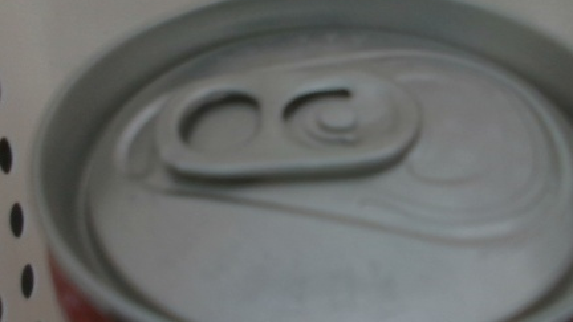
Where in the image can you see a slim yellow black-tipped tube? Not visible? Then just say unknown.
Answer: unknown
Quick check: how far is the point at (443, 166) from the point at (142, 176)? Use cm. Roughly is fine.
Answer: 8
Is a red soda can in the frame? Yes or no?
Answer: yes
